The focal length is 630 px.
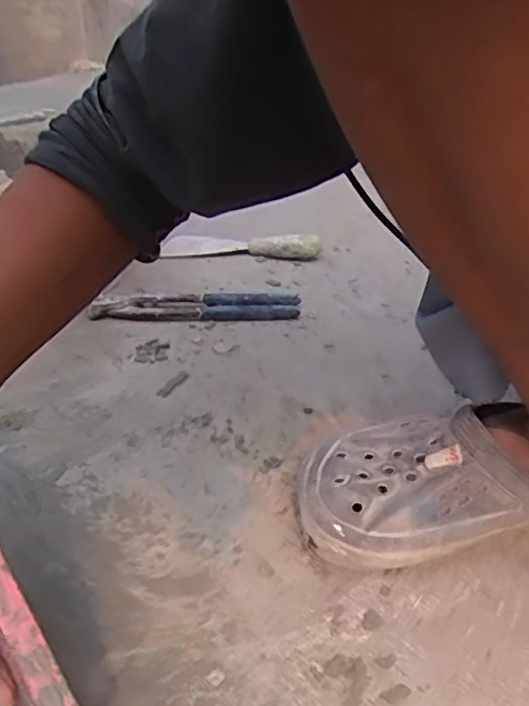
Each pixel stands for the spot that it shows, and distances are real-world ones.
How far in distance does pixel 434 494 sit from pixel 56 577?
24.5 centimetres

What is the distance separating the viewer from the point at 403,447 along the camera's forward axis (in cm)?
42.5

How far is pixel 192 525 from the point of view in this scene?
43.2 cm

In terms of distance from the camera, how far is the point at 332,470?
1.361ft

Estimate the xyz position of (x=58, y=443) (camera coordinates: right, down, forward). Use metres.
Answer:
(-0.169, 0.074, 0.510)

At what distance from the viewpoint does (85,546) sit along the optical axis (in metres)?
0.42

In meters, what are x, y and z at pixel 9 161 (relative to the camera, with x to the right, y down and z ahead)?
(-0.322, -0.242, 0.791)

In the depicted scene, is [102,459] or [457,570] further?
[102,459]

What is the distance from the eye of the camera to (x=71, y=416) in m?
0.54

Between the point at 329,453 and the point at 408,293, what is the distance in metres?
0.33

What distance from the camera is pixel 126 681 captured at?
13.47 inches

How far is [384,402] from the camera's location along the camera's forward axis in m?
0.54

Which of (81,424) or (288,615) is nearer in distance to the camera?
(288,615)

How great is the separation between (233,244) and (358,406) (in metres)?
0.34

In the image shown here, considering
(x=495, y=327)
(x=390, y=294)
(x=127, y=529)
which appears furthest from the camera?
(x=390, y=294)

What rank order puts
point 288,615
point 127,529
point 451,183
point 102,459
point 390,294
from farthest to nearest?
point 390,294
point 102,459
point 127,529
point 288,615
point 451,183

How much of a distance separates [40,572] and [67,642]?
56 mm

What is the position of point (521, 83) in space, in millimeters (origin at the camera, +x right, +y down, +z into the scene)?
(69, -72, 171)

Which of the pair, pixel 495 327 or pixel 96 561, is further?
pixel 96 561

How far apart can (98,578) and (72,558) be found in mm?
25

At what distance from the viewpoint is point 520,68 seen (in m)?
0.17

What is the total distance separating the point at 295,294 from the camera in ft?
2.28
